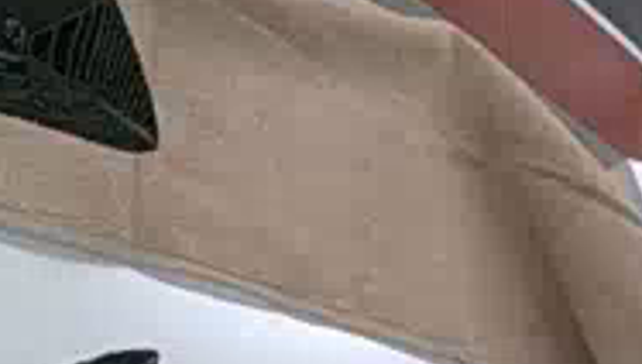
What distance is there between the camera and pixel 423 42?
1.652 feet

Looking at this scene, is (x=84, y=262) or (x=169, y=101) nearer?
(x=84, y=262)

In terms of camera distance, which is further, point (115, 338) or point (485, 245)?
point (485, 245)

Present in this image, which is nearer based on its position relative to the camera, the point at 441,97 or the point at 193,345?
the point at 193,345

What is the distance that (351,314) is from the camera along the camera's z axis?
1.216 feet

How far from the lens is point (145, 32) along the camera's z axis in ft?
1.274

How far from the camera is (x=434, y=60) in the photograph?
1.667 ft

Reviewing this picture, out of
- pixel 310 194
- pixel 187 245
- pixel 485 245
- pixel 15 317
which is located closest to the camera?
pixel 15 317

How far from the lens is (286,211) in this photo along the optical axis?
1.257ft

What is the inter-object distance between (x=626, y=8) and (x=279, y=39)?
3.564 metres

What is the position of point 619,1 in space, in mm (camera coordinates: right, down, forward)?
(1457, -881, 3552)

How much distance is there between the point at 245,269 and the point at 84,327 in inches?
3.18

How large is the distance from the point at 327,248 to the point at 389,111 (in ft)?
0.419

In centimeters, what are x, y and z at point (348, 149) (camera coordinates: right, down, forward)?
(1.7, -1.8, 43.7)

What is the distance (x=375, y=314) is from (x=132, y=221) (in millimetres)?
130

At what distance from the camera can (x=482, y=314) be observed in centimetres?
43.0

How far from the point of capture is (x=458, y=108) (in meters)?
0.509

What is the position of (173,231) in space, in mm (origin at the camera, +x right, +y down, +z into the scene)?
(-63, 23, 337)

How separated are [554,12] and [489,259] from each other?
274.4 cm

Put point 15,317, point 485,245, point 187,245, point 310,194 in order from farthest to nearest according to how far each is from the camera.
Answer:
point 485,245, point 310,194, point 187,245, point 15,317

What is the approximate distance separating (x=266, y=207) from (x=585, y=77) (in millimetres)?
2714

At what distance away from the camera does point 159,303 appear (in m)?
0.313

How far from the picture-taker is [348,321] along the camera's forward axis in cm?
36.8
